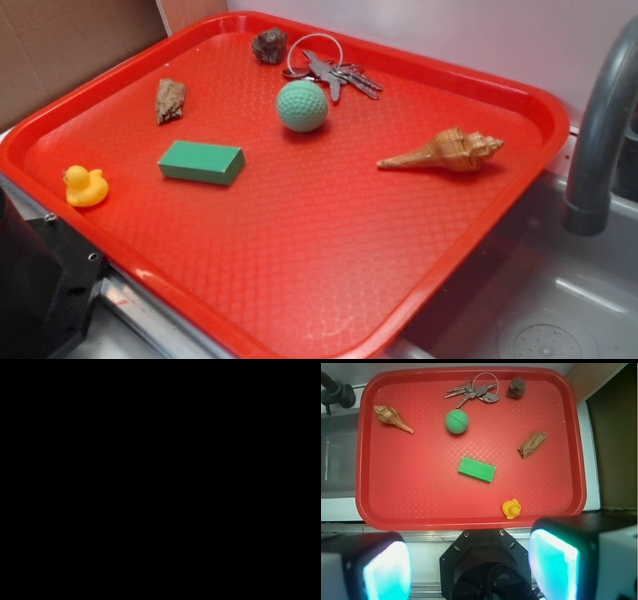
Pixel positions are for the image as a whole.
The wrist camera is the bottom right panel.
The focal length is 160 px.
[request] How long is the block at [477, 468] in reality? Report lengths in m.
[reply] approximately 0.06 metres
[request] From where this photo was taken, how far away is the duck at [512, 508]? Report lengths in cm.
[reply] approximately 27 centimetres
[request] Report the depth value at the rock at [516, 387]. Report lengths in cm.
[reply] approximately 28 centimetres
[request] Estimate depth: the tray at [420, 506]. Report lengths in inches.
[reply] approximately 11 inches
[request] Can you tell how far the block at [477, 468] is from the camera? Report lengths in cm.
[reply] approximately 28 centimetres
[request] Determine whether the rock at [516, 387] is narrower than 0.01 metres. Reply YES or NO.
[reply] NO
